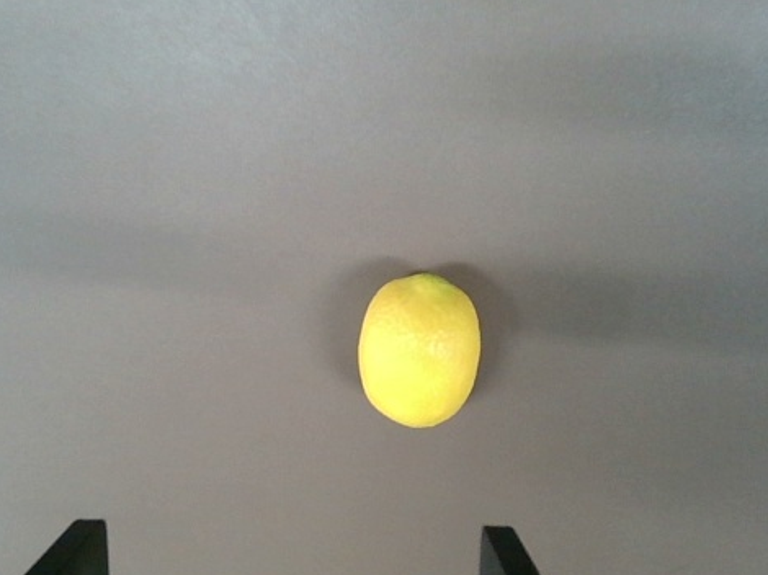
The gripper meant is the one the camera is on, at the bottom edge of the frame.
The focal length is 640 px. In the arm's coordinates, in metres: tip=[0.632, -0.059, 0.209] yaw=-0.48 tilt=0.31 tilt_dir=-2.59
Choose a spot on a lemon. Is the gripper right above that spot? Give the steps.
Lemon: pixel (419, 338)
Spot straight below the gripper: (369, 325)
Offset right in the picture ≈ 0.026 m
Offset up in the picture ≈ -0.001 m
Picture right, in the arm's axes = (cos(yaw), sin(yaw)) = (cos(-0.48), sin(-0.48)) = (0.887, -0.462)
Picture up, in the arm's axes = (-sin(yaw), cos(yaw)) = (0.462, 0.887)
Move = offset right * picture right + offset up * picture up = 0.026 * (0.887, -0.462) + (-0.001) * (0.462, 0.887) = (0.023, -0.013) m
Target = tip + move = (0.632, -0.059) + (0.023, -0.013) = (0.655, -0.072) m
Length of the move = sqrt(0.023^2 + (-0.013)^2) = 0.026 m
Lined up (within 0.02 m)? 0.026 >= 0.02, so no
